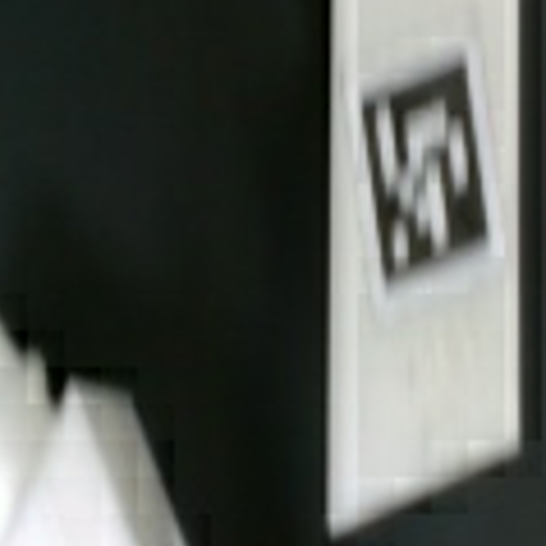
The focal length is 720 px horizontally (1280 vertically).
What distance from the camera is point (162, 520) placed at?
0.500ft

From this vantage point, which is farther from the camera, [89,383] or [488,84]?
[89,383]

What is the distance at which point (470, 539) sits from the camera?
159 millimetres

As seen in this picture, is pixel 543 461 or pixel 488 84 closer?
pixel 488 84

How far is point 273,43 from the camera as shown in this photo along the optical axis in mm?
173

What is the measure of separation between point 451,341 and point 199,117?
0.236 ft

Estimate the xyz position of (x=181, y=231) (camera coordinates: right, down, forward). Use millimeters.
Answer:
(-21, -5, 171)

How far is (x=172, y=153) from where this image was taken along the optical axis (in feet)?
0.57

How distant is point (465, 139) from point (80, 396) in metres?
0.07

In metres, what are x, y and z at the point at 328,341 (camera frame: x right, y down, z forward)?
(0.013, 0.009, 0.166)

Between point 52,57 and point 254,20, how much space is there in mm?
47

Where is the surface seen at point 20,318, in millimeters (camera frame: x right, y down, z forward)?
(-56, 6, 172)

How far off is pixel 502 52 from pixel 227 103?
0.220 feet

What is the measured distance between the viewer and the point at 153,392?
0.17 m

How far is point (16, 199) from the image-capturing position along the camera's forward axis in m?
0.17

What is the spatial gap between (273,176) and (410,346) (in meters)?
0.05

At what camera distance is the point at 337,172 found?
13.3cm

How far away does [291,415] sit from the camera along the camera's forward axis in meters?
0.17

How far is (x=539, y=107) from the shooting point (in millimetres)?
166

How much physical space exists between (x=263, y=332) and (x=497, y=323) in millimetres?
59
